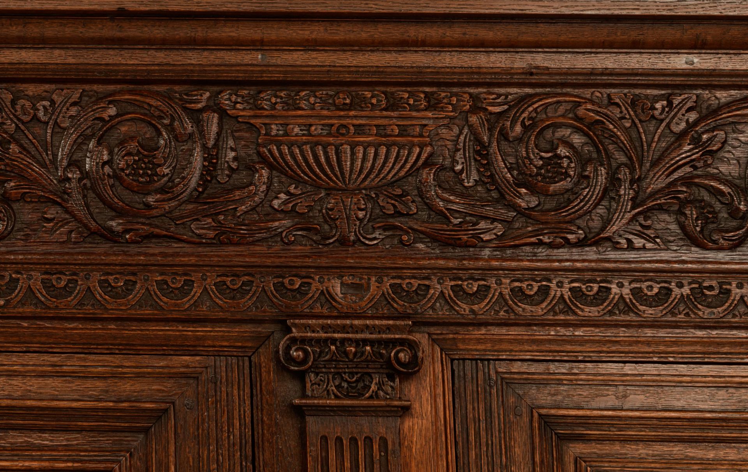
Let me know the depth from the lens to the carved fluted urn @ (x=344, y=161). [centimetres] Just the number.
99.4
